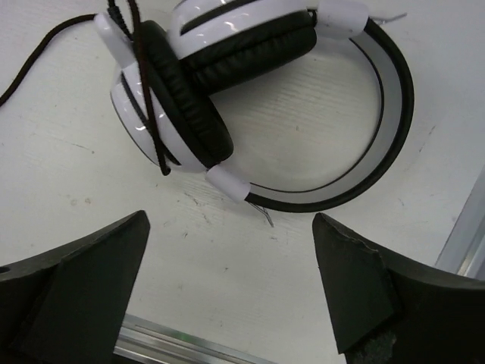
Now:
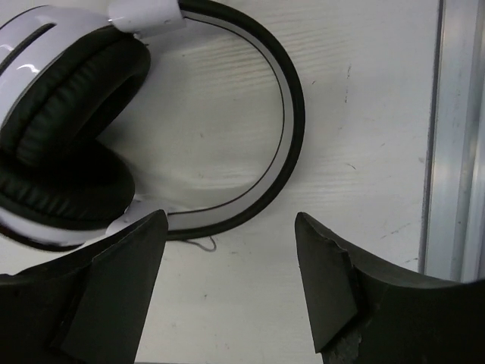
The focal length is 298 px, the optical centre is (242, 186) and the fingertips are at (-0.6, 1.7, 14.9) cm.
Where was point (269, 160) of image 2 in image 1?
[341, 173]
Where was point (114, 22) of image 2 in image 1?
[318, 11]
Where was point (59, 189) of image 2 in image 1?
[208, 116]
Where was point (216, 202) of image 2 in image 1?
[279, 187]
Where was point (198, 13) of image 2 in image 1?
[371, 37]
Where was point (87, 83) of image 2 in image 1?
[280, 48]
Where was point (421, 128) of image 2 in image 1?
[463, 194]
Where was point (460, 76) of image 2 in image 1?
out of view
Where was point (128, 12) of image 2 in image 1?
[332, 10]
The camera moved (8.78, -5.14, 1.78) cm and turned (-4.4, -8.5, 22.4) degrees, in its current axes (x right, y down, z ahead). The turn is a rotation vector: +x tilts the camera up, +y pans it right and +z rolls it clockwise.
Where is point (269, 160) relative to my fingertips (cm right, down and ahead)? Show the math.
In image 1: (341, 173)
Lens distortion: small
With the camera's turn undone = (341, 173) rotated by (4.4, 8.5, -22.4) degrees = (375, 100)
Parallax in x = 375 - 269 = 106 px
Pixels from centre = 375 - 242 = 133 px
Depth = (focal length · move right - pixels from centre · move ahead) / parallax = (298 · 8.78 - 133 · 1.78) / 106 = (2616.44 - 236.74) / 106 = 2379.7 / 106 = 22.4 cm
Right of the camera = (x - centre x) · depth / focal length = (269 - 242) · 22.4 / 298 = 2.0 cm
Down from the camera = (y - centre y) · depth / focal length = (160 - 186) · 22.4 / 298 = -2.0 cm
Offset = (right, down, depth) - fingertips = (2.0, -2.0, 22.4) - (-0.6, 1.7, 14.9) = (2.6, -3.7, 7.5) cm
Is that point where the fingertips would close? no
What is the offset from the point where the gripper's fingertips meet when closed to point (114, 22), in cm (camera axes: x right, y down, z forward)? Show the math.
In image 1: (318, 11)
Lens distortion: small
With the camera's turn undone = (318, 11) rotated by (4.4, 8.5, -22.4) degrees = (286, -54)
Parallax in x = 286 - 114 = 172 px
Pixels from centre = 286 - 242 = 44 px
Depth = (focal length · move right - pixels from centre · move ahead) / parallax = (298 · 8.78 - 44 · 1.78) / 172 = (2616.44 - 78.32) / 172 = 2538.12 / 172 = 14.8 cm
Right of the camera ≈ -6.5 cm
Down from the camera ≈ -8.3 cm
Offset = (right, down, depth) - fingertips = (-6.5, -8.3, 14.8) - (-0.6, 1.7, 14.9) = (-5.9, -10.0, -0.1) cm
Is that point where the fingertips would close? no
